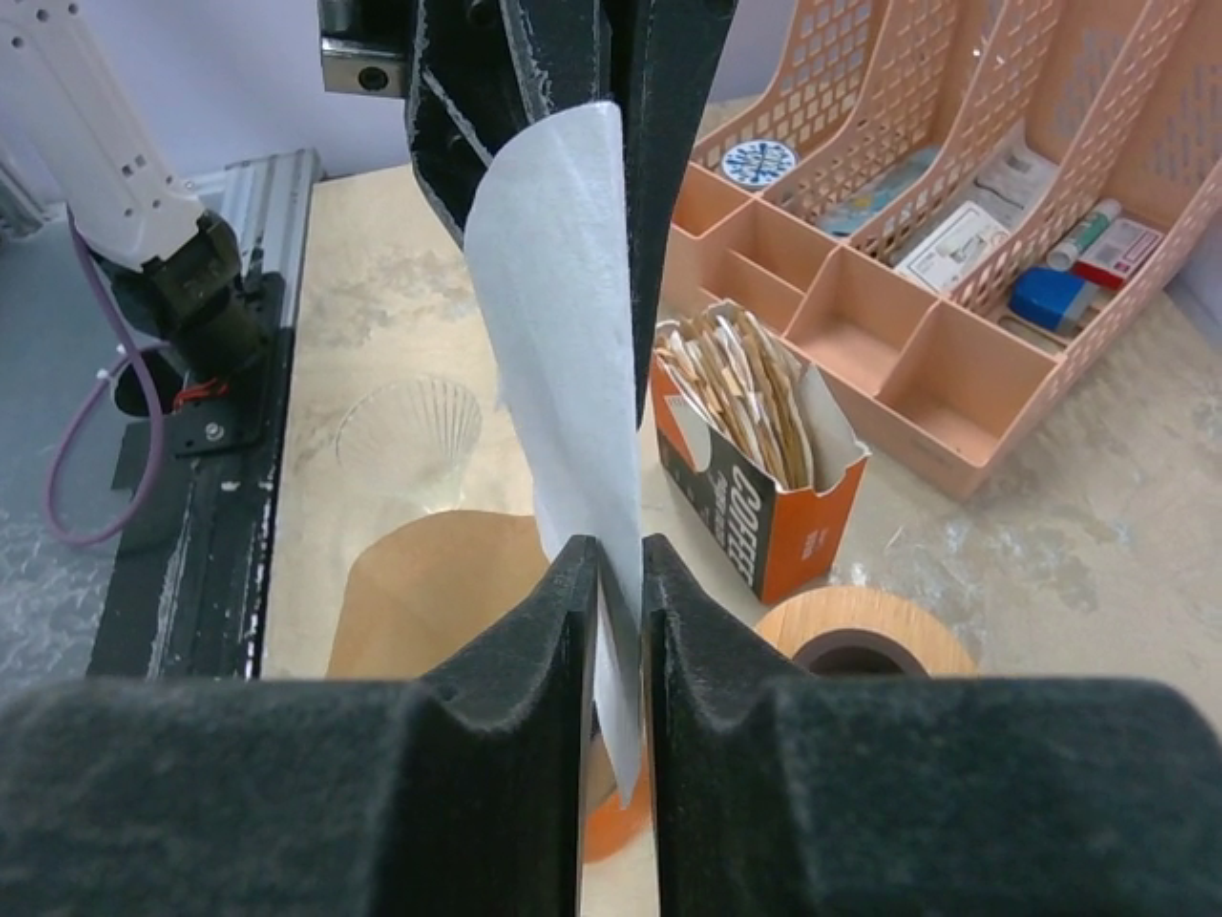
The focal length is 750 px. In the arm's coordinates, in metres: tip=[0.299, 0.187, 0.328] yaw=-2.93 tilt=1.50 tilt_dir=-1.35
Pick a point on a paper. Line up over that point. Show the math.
Paper: pixel (556, 287)
Going straight down, the gripper lands at: (617, 548)
Gap right in the image: about -0.006 m
Gap up in the image: about 0.027 m
Image right, in the arm's axes = (cos(yaw), sin(yaw)) = (cos(-2.93), sin(-2.93)) = (-0.978, -0.210)
Image up, in the arm's axes = (-sin(yaw), cos(yaw)) = (0.210, -0.978)
Move = gap right * image right + gap up * image up = -0.006 * (-0.978, -0.210) + 0.027 * (0.210, -0.978) = (0.012, -0.025) m
New position = tip + move = (0.299, 0.187) + (0.012, -0.025) = (0.311, 0.162) m
Distance to move = sqrt(0.012^2 + (-0.025)^2) = 0.028 m
Lined up already (within 0.02 m)? 0.028 >= 0.02, so no
